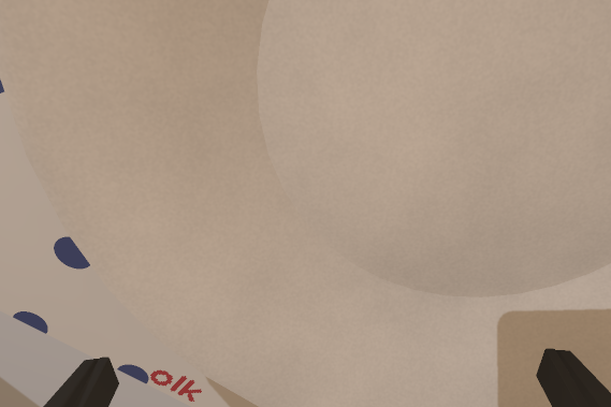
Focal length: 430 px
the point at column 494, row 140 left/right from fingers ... Right: 34 mm
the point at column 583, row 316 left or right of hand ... Right
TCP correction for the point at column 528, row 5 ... Right: 35 mm, up: 74 mm
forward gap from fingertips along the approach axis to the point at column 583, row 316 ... 9 mm
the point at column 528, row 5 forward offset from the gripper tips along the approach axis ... 15 mm
